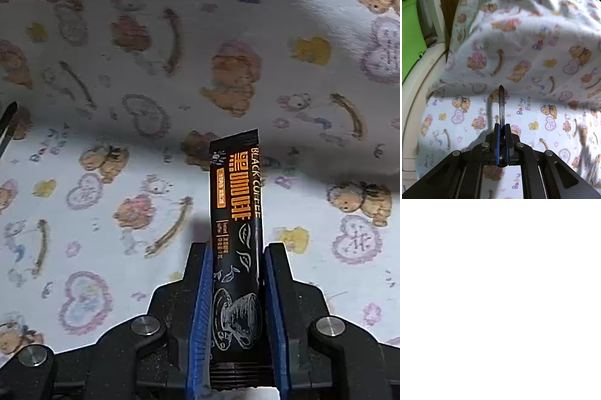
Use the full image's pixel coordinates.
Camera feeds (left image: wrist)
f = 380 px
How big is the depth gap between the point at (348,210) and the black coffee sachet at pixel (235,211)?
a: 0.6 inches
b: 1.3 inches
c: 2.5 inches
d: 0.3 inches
c
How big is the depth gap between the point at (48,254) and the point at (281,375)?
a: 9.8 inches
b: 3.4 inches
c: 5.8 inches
c
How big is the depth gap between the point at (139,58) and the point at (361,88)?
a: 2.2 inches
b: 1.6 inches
b
